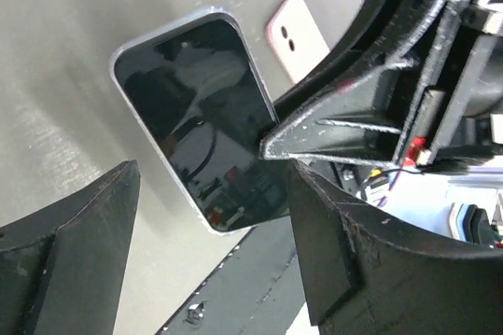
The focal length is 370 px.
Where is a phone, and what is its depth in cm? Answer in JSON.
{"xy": [188, 79], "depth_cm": 19.2}
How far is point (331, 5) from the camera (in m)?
0.491
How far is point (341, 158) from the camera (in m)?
0.217
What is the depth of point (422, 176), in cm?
66.4
